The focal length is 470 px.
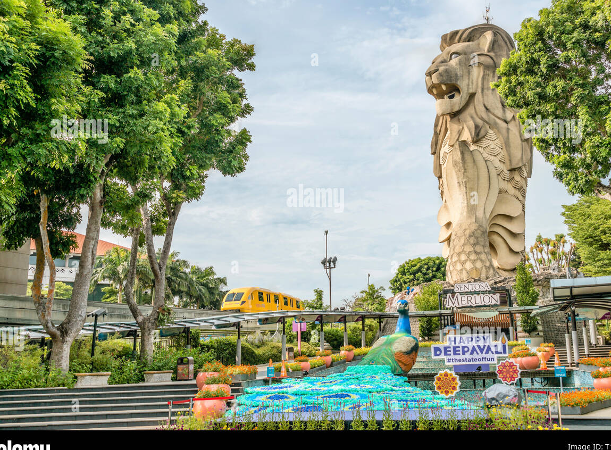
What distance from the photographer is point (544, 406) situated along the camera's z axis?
27.1 feet

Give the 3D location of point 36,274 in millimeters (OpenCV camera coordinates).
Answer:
(-9442, 1731, 16803)

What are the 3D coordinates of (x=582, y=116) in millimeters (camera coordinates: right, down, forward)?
(10161, -3987, 17071)

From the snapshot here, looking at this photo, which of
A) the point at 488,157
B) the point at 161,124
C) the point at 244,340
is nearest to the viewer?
the point at 161,124

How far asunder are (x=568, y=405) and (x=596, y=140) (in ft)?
33.7

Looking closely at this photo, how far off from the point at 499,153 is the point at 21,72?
39833mm

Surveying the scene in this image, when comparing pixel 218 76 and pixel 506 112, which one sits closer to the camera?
pixel 218 76

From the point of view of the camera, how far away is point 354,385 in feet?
38.6

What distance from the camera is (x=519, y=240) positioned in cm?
4295

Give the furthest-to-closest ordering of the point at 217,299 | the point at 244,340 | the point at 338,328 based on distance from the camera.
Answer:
1. the point at 217,299
2. the point at 338,328
3. the point at 244,340

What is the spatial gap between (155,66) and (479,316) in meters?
20.8

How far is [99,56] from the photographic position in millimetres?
16050

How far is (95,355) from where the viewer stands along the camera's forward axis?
18.9 m

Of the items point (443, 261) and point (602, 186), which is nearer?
point (602, 186)

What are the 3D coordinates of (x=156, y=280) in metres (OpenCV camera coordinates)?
(-6.51, 2.42, 20.73)

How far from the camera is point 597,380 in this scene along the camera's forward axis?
1249 centimetres

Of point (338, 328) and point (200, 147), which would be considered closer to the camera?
point (200, 147)

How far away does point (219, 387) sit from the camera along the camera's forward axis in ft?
36.4

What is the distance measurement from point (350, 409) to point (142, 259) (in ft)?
132

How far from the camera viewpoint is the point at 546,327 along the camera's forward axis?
31.6 m

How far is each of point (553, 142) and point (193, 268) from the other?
4282 centimetres

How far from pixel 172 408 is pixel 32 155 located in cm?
763

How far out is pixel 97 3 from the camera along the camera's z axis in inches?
654
